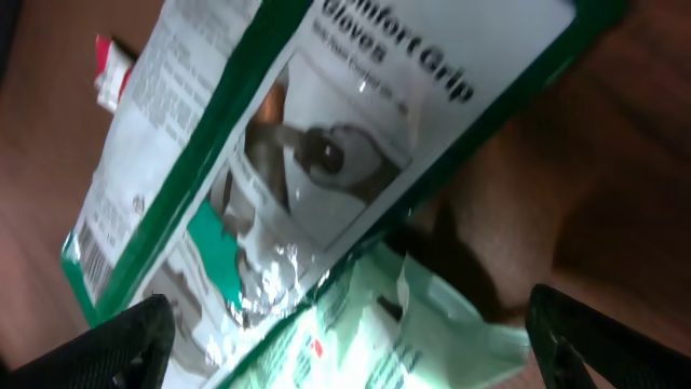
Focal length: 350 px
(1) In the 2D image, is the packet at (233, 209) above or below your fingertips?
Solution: above
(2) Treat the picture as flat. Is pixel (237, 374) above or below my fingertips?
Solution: below
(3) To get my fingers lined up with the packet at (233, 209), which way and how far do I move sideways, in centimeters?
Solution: 3.9 cm to the left
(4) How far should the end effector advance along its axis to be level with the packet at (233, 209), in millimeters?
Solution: 40 mm
